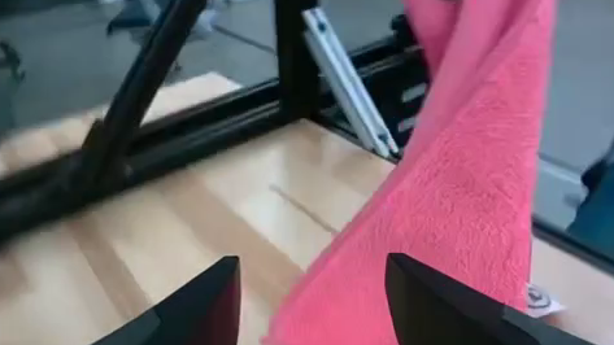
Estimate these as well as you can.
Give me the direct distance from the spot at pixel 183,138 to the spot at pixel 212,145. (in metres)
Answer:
0.026 metres
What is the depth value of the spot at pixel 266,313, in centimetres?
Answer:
23.1 centimetres
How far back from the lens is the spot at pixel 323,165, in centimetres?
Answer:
35.5 centimetres
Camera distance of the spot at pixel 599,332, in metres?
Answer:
0.224 metres
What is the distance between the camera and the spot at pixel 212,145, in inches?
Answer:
14.4 inches
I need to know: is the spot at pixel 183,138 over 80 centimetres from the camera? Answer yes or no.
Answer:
no
